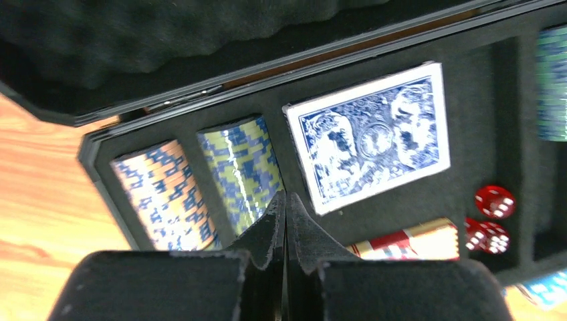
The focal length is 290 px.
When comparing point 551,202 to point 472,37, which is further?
point 551,202

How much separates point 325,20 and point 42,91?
0.487ft

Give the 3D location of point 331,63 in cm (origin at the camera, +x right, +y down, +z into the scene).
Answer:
(2.3, -5.5, 15.9)

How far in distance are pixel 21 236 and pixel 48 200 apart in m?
0.041

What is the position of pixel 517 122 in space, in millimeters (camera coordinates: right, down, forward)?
(148, -26, 185)

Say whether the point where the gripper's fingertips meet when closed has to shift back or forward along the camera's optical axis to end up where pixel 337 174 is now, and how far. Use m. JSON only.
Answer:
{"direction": "forward", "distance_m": 0.025}

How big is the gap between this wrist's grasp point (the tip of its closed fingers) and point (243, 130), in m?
0.041

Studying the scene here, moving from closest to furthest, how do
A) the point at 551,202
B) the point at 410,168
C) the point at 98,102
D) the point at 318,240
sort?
the point at 318,240
the point at 98,102
the point at 410,168
the point at 551,202

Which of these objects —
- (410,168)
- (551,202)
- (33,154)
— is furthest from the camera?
(551,202)

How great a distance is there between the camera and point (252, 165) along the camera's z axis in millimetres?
159

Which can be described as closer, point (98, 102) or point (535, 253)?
point (98, 102)

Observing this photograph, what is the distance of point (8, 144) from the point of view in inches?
8.12

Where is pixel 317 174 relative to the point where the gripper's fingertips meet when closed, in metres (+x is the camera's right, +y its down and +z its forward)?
(0.019, -0.011, 0.024)

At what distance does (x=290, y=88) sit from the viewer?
0.163 m

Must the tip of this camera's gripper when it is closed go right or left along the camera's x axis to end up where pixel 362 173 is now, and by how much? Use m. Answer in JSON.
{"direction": "right", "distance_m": 0.046}

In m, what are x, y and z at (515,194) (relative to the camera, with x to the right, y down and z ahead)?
(0.163, 0.022, 0.205)

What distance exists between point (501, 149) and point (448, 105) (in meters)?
0.067

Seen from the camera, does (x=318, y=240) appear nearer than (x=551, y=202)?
Yes

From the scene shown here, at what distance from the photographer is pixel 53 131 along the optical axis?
20.6 cm

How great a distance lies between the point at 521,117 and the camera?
0.596 ft

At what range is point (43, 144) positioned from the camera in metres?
0.208

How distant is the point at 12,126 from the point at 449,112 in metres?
0.295

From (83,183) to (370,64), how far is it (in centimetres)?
22.4

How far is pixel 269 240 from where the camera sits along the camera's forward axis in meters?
0.084

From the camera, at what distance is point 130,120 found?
159mm

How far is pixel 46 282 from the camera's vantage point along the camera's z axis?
0.246 metres

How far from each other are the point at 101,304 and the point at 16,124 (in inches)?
9.75
